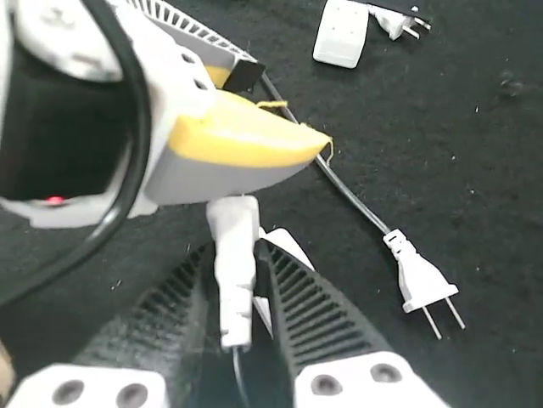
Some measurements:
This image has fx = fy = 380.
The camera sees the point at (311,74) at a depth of 258 mm.
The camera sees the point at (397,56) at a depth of 268 mm.
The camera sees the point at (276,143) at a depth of 105 mm.
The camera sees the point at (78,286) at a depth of 185 mm.
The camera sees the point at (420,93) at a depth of 252 mm.
